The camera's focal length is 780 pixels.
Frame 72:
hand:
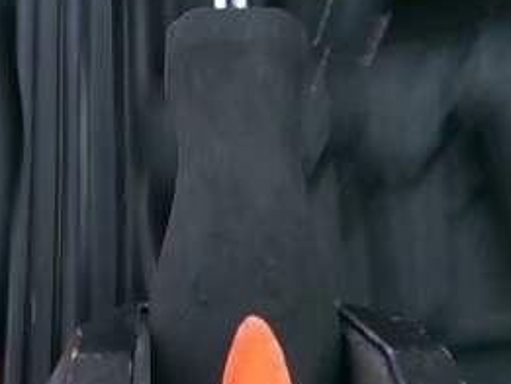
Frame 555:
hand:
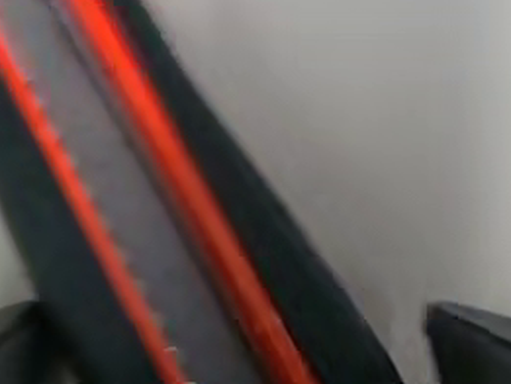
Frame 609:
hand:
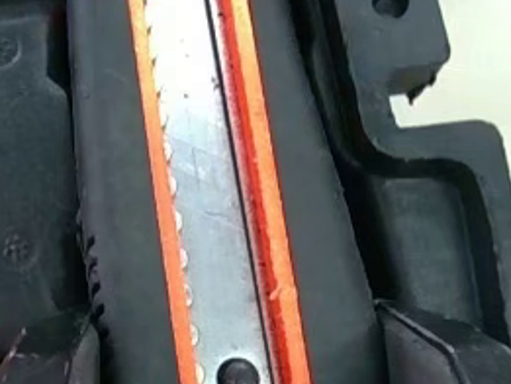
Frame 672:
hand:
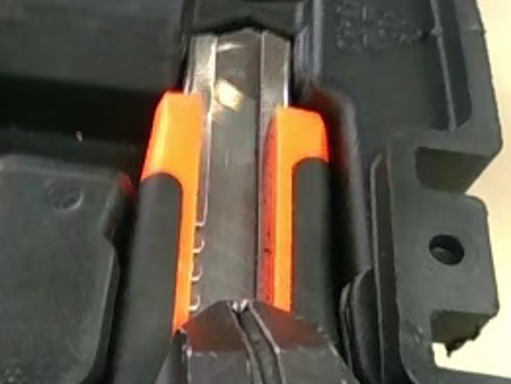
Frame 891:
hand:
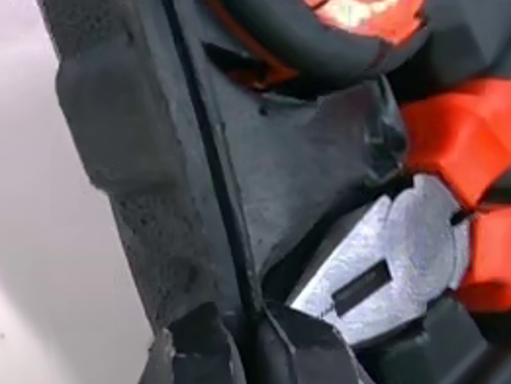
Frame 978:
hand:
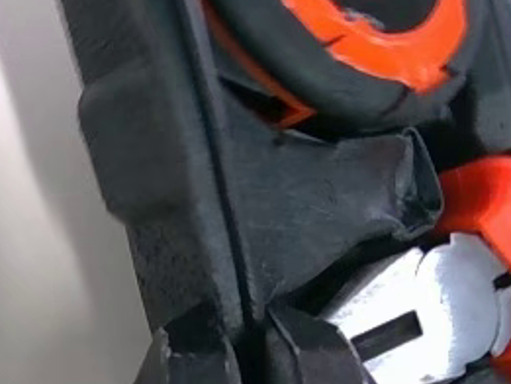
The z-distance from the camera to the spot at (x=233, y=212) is 9.5cm.
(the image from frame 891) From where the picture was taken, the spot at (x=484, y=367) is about 13.0cm away.
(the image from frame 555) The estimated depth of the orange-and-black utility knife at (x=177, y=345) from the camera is 8.9cm.
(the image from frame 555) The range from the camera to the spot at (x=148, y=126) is 10.0cm.
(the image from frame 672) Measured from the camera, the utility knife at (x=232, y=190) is 12.3cm away.
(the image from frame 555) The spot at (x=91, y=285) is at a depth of 9.1cm.
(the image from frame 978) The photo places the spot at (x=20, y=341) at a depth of 11.5cm.
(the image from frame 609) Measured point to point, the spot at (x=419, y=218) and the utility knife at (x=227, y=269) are 2.7cm apart.
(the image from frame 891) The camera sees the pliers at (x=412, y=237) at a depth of 12.6cm.
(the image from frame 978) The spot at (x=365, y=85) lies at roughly 11.2cm from the camera.
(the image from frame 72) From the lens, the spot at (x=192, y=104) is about 9.4cm away.
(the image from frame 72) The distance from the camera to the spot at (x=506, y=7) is 14.3cm.
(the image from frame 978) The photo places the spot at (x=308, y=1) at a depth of 10.7cm.
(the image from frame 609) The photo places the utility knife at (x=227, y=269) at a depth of 11.0cm.
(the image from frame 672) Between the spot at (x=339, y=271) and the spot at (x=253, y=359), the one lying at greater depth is the spot at (x=339, y=271).
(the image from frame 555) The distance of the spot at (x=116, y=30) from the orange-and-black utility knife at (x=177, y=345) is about 4.3cm.
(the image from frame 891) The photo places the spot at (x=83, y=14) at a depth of 9.6cm.
